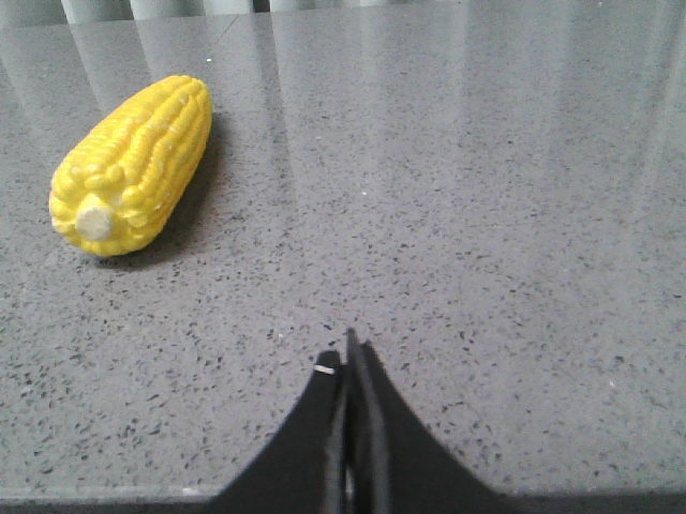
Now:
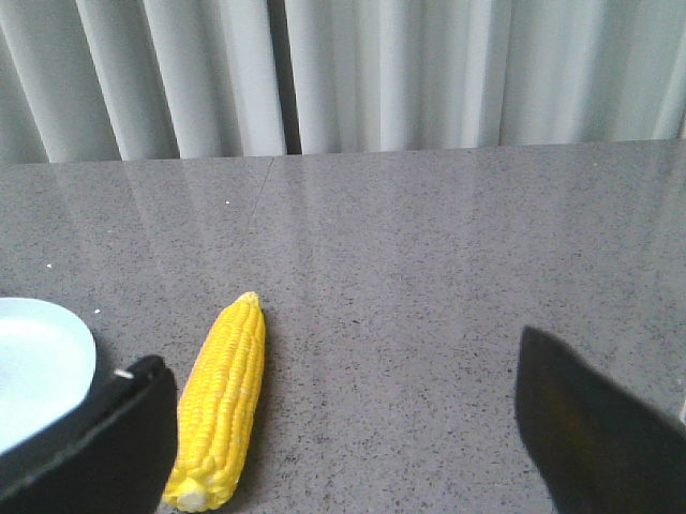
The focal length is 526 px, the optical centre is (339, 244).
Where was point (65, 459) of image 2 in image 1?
on the gripper
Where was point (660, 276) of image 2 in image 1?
[683, 70]
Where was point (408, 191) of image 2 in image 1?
[391, 29]
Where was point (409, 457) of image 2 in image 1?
[387, 211]
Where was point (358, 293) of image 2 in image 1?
[329, 98]
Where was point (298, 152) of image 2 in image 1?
[266, 10]
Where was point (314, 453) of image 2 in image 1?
[268, 213]
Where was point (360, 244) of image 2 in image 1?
[334, 65]
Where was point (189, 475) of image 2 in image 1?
[88, 188]
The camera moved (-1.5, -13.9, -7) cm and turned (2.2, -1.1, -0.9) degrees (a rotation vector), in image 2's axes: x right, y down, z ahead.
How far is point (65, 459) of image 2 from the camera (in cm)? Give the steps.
In image 1: it moves with the camera, so can't triangulate
Estimated depth ≈ 7.5 cm
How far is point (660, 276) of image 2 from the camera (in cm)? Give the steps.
In image 1: (683, 70)
Lens distortion: small
With the camera's turn undone = (683, 70) rotated by (-2.2, 1.1, 0.9) degrees = (696, 96)
Disparity in y = 96 - 276 = -180 px
Pixels from centre = 96 - 244 = -148 px
Depth = (focal length · move down - pixels from centre · move ahead) / disparity = (526 · (-13.9) - (-148) · (-7)) / (-180) = (-7311.4 - 1036) / (-180) = -8347.4 / (-180) = 46.4 cm
